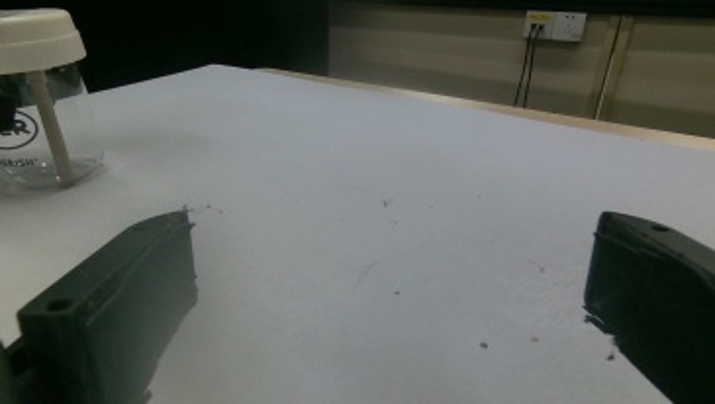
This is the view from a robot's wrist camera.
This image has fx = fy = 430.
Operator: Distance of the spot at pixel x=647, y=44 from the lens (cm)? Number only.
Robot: 122.3
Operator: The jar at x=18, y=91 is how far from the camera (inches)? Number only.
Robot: 10.8
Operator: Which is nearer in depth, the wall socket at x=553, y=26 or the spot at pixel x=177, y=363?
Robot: spot at pixel x=177, y=363
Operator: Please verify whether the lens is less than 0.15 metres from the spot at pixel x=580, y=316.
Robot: no
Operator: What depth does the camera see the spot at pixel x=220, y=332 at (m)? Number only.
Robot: 0.186
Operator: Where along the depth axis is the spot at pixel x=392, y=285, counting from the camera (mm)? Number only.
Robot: 212
